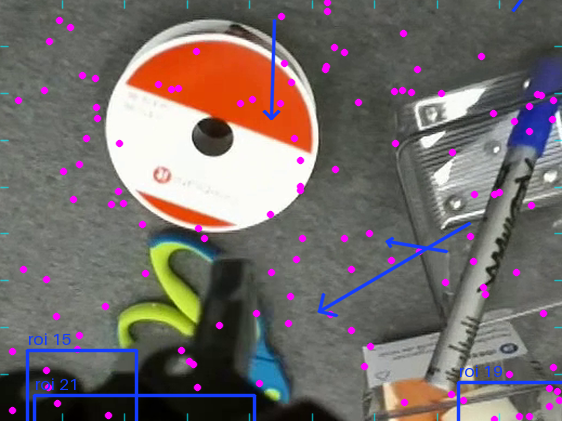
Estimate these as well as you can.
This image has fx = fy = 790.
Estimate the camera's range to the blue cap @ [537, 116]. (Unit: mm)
362mm
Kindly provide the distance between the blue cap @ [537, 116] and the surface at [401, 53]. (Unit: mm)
71mm
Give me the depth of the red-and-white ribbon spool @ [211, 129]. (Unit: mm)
375mm
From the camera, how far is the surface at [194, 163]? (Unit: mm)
383mm
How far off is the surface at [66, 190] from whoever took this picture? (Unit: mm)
419mm
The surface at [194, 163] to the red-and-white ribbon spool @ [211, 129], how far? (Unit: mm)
20mm
